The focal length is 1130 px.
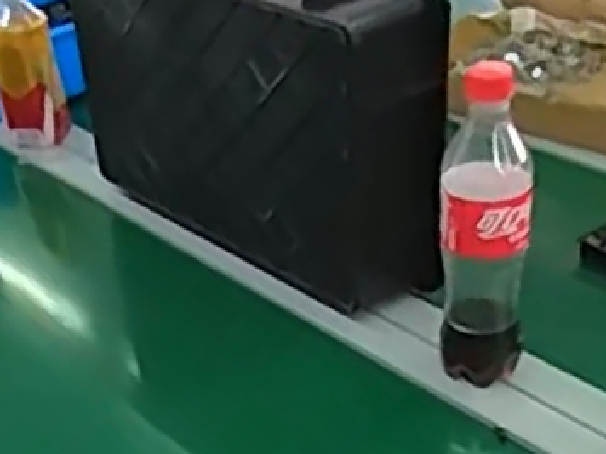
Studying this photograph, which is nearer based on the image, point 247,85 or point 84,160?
point 247,85

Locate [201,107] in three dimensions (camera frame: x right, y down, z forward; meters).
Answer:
(-0.088, -0.102, 0.987)

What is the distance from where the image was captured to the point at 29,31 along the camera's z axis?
1.253 meters

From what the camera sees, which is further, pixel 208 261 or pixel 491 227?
pixel 208 261

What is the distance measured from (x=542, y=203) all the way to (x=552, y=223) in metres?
0.021

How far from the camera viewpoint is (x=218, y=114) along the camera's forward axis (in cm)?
97.1

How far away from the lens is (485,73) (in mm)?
762

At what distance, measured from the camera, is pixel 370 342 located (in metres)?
0.946

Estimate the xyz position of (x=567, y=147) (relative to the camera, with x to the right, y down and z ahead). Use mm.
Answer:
(269, -80, 1167)

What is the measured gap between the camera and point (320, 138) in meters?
0.877

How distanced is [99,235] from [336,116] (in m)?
0.532

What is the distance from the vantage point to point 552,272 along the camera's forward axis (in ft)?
3.384

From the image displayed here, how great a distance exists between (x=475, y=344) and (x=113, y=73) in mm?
461

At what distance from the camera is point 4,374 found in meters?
1.571

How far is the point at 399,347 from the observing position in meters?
0.945

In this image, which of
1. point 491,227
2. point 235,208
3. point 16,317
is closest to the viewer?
point 491,227

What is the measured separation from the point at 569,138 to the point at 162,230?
42.5 cm

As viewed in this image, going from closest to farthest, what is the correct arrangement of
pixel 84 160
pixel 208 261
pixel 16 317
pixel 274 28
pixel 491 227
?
pixel 491 227 → pixel 274 28 → pixel 208 261 → pixel 84 160 → pixel 16 317

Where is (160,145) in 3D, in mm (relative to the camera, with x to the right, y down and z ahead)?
(-133, -76, 1065)

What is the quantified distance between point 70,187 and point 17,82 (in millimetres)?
130

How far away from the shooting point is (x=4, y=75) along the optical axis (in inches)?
49.97

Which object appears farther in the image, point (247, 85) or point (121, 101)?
point (121, 101)

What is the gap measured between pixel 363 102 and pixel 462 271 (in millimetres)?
148
